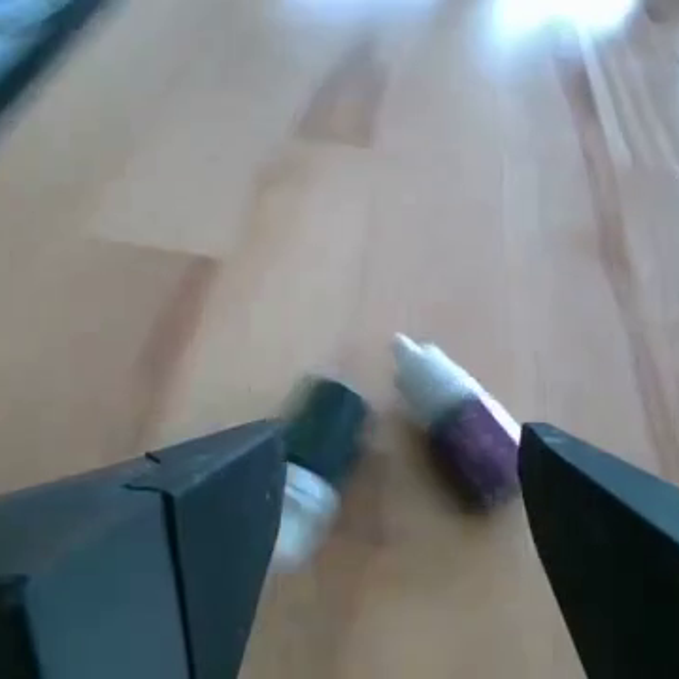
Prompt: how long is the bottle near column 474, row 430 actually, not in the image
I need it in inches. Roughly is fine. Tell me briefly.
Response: Looks like 2 inches.

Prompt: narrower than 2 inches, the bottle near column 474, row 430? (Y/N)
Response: Y

